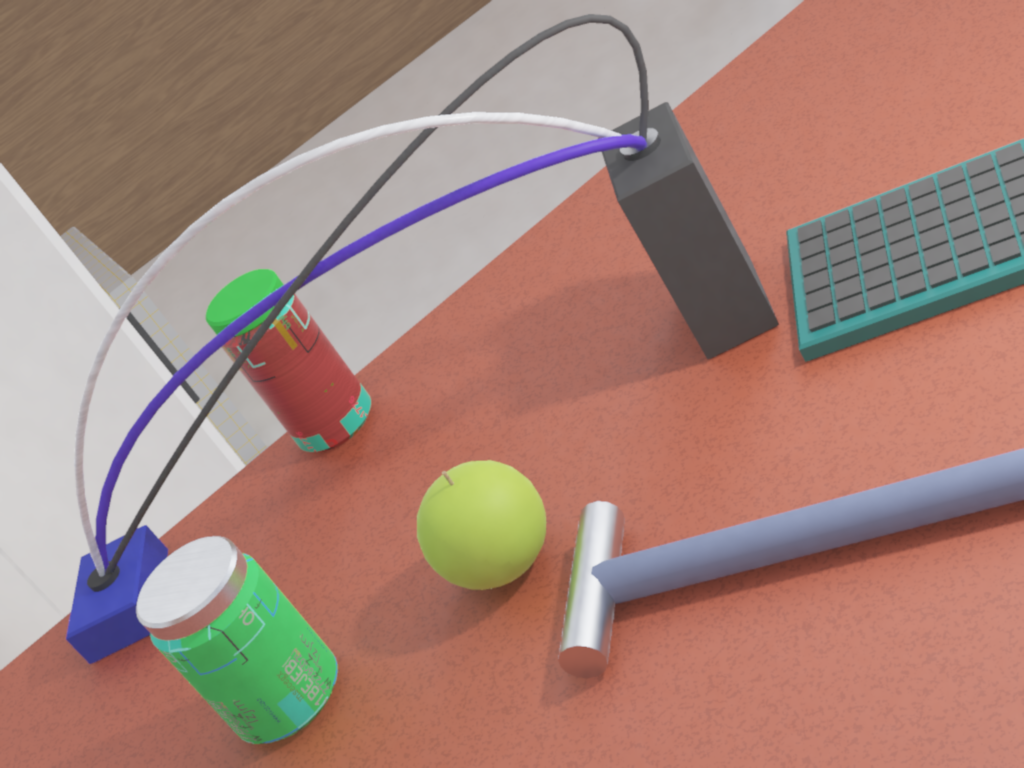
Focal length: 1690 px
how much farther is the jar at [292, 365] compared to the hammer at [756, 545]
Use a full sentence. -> Relative to the hammer at [756, 545], the jar at [292, 365] is further back by 10.9 inches.
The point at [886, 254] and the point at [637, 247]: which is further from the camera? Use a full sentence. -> Depth comparison of the point at [886, 254] and the point at [637, 247]: the farther is the point at [637, 247].
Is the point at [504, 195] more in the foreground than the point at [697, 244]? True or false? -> False
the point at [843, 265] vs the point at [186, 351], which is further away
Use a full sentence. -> Between the point at [843, 265] and the point at [186, 351], the object deeper in the scene is the point at [186, 351].
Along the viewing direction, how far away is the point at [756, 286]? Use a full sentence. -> Looking through the camera, the point at [756, 286] is about 41.3 inches away.
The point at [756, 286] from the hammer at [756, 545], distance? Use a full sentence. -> The vector from the point at [756, 286] to the hammer at [756, 545] has a length of 8.3 inches.
